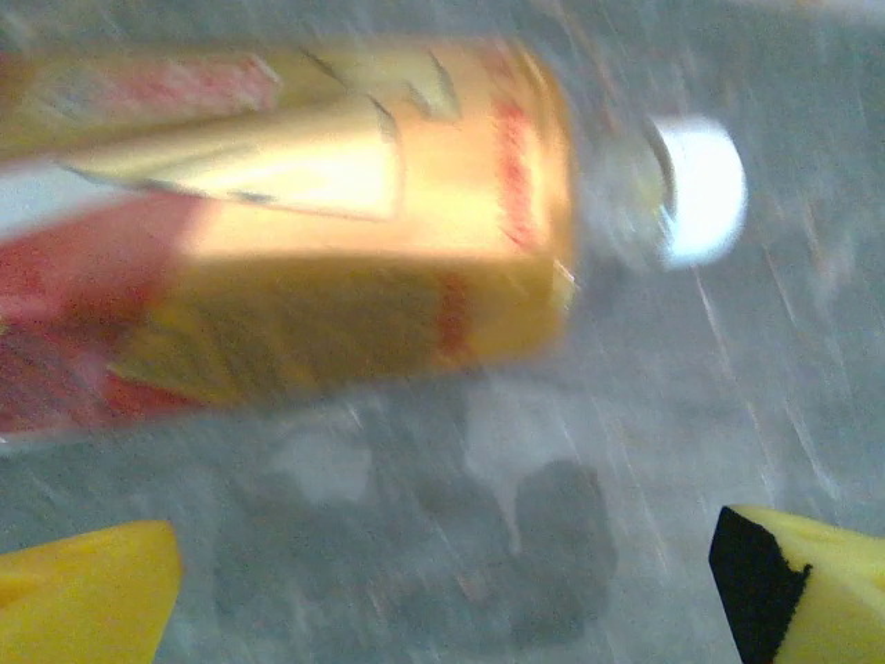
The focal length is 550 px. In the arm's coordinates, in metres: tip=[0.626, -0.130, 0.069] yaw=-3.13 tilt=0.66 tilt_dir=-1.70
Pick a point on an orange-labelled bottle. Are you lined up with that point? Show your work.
Orange-labelled bottle: at (318, 235)
Where the gripper would land if lowered vertically: (426, 504)
Gap right in the picture ≈ -0.022 m
Gap up in the picture ≈ 0.051 m
Picture right, in the arm's axes = (cos(yaw), sin(yaw)) = (cos(-3.13), sin(-3.13)) = (-1.000, -0.012)
Picture up, in the arm's axes = (-sin(yaw), cos(yaw)) = (0.012, -1.000)
Move = gap right × picture right + gap up × picture up = -0.022 × (-1.000, -0.012) + 0.051 × (0.012, -1.000) = (0.023, -0.051) m
Goal = tip + move = (0.626, -0.130) + (0.023, -0.051) = (0.649, -0.181) m
Length of the move = √(0.023² + (-0.051)²) = 0.056 m
Lined up (within 0.02 m)? 0.056 ≥ 0.02, so no
